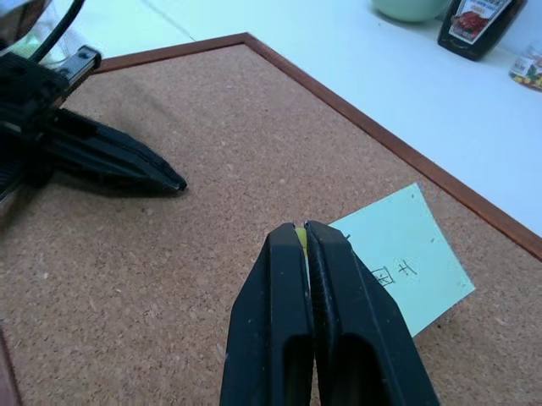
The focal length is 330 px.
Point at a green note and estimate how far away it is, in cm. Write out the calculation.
Location: (406, 258)
Opposite edges: (373, 203), (450, 308)
Size in pixels = √((450 − 373)² + (308 − 203)²) = 130 px
Physical size ≈ 5.5 cm
Distance from the camera = focal length × physical size ÷ size in pixels = 330 × 5.5 ÷ 130 = 14.0 cm
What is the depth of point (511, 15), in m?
0.402
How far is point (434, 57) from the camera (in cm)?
43.0
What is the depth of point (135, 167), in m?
0.184
